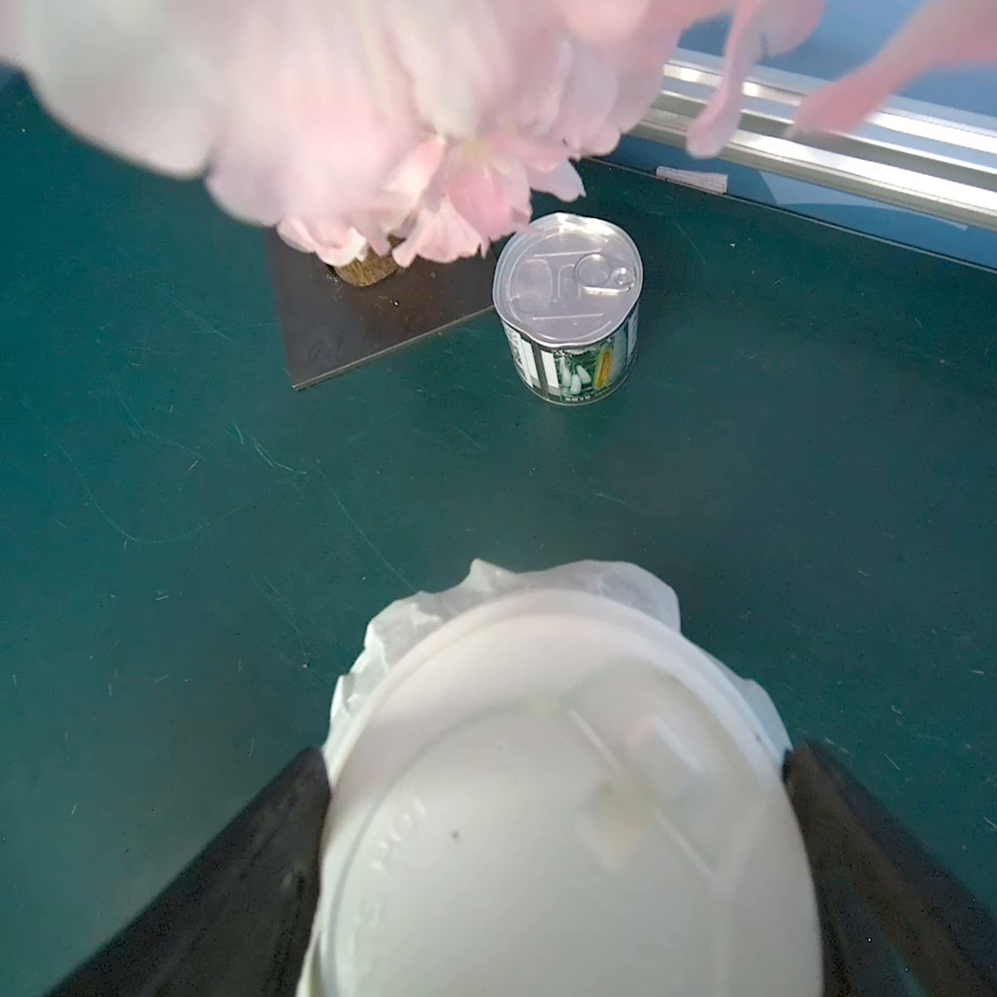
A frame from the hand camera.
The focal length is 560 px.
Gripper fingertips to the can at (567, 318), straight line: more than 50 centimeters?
no
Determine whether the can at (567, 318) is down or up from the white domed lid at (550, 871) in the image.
up
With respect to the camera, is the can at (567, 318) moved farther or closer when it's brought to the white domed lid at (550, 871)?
closer
